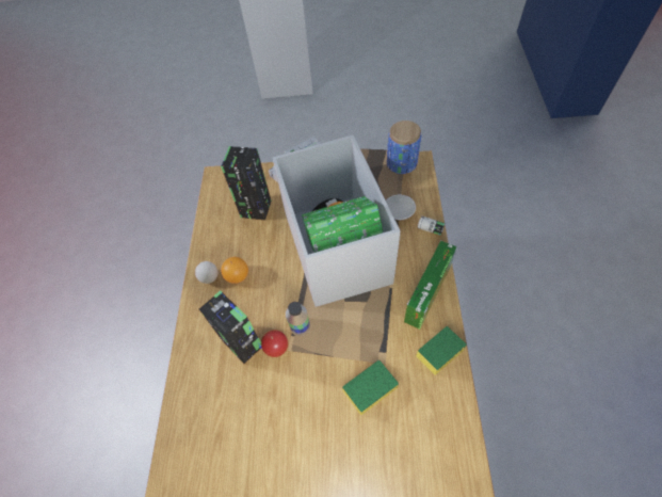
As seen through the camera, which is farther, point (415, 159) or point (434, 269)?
point (415, 159)

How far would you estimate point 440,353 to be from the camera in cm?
94.2

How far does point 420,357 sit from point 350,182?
0.494 meters

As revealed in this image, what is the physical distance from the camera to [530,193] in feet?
7.209

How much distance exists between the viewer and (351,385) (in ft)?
3.024

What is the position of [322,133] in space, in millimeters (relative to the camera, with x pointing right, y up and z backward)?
(-52, 650, -2529)

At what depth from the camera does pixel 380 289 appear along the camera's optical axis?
1077 millimetres

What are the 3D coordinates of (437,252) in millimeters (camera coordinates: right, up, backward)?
(242, -10, -1018)

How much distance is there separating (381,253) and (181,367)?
532 mm

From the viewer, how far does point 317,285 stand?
0.977 metres

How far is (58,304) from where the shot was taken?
6.594ft

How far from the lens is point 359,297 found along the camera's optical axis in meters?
1.068

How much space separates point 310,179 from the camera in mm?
1131

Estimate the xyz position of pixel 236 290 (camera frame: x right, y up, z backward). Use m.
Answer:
(-0.243, -0.108, -1.099)

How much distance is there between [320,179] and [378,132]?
4.811ft

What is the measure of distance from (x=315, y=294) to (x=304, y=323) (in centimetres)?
7.4

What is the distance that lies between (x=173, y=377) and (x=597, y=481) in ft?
4.770

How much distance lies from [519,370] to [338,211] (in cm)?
120.0

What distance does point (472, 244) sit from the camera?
6.745 ft
